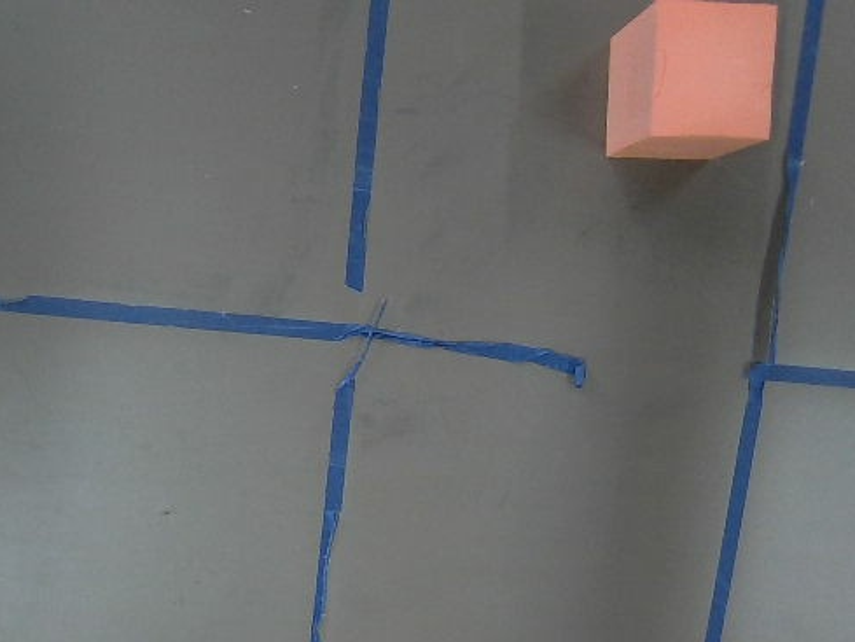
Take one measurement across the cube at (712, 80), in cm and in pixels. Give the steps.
True size ≈ 8.1 cm
Edge pixels: (609, 76), (771, 83)
Size in pixels = sqrt((771 - 609)^2 + (83 - 76)^2) = 162 px
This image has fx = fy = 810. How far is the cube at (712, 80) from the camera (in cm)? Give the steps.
Depth = focal length * true size / size in pixels = 810 * 8.1 / 162 = 40.5 cm
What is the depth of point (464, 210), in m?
0.446
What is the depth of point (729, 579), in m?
0.491
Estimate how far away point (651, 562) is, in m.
0.485
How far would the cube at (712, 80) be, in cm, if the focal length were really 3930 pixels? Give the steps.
Depth = focal length * true size / size in pixels = 3930 * 8.1 / 162 = 196.5 cm
